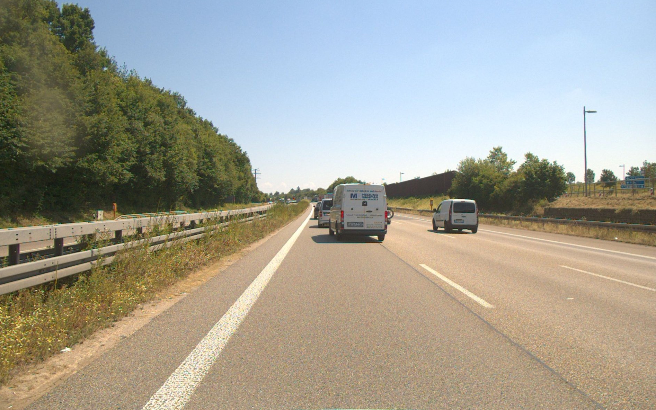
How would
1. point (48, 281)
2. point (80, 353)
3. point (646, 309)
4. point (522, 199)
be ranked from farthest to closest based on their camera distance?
point (522, 199) > point (646, 309) > point (48, 281) > point (80, 353)

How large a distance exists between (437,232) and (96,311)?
2526 centimetres

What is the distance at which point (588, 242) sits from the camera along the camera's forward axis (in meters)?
23.4

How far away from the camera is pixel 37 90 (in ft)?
155

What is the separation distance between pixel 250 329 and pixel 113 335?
1663mm

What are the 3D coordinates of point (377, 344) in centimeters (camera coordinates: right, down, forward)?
(56, 148, 624)

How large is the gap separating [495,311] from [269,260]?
8204 mm

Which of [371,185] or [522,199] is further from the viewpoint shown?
[522,199]

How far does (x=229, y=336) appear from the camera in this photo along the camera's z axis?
21.6ft

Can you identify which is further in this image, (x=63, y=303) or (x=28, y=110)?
(x=28, y=110)

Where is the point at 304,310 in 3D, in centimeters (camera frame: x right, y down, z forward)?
(-35, 148, 824)

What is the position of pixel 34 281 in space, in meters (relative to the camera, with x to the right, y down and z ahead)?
(-3.81, 0.95, 7.30)

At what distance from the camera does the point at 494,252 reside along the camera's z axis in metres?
18.3

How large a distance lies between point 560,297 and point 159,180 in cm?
7469

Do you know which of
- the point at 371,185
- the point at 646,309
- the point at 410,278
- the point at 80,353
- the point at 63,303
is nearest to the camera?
the point at 80,353

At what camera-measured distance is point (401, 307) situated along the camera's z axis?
8427mm

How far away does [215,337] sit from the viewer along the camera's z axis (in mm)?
6527

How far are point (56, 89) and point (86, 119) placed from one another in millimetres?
3844

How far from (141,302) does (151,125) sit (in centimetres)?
7260

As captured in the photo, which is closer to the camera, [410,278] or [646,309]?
[646,309]

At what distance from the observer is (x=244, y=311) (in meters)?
8.10

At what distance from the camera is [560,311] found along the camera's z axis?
831 centimetres

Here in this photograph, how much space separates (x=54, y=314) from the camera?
252 inches
